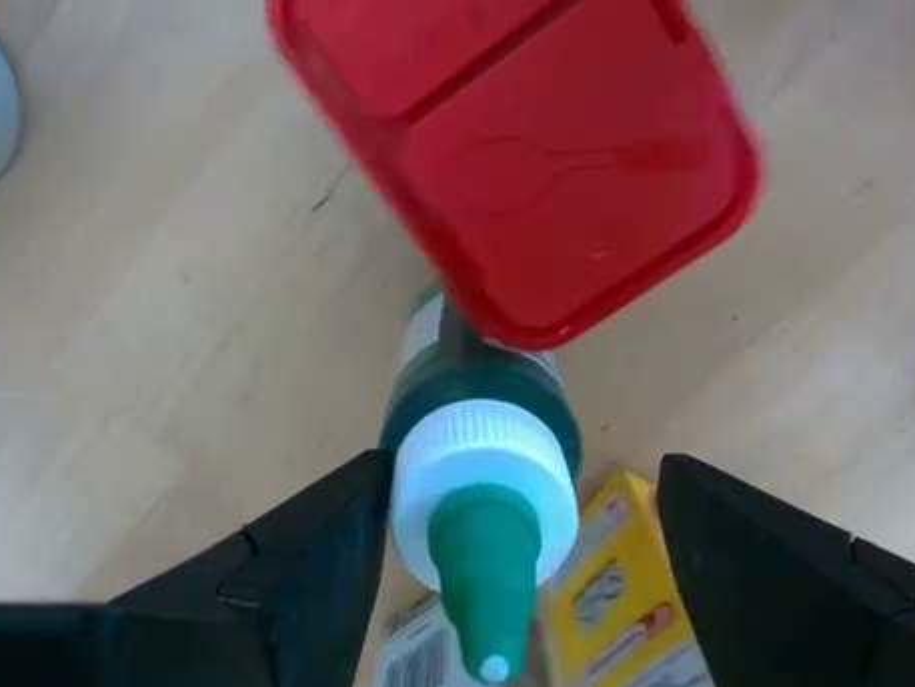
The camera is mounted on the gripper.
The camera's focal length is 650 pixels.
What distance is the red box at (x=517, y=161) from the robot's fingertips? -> 2.0 in
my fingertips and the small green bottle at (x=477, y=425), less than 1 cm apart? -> no
